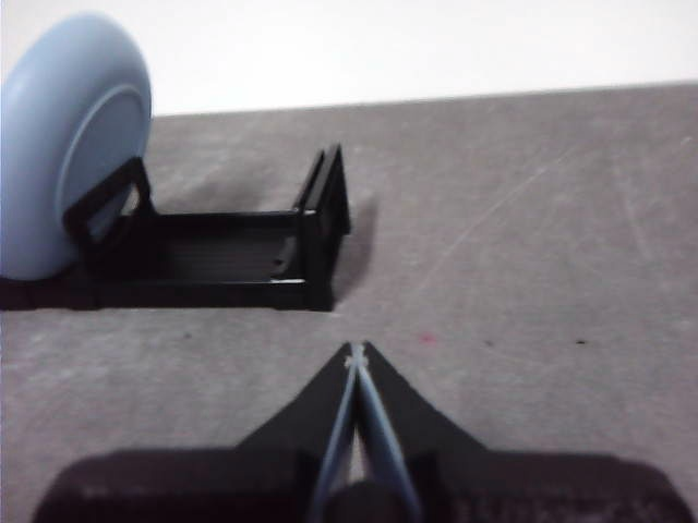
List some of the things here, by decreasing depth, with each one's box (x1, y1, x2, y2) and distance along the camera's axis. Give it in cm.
black dish rack: [0, 145, 350, 311]; 37.2 cm
light blue plate: [0, 14, 151, 280]; 29.4 cm

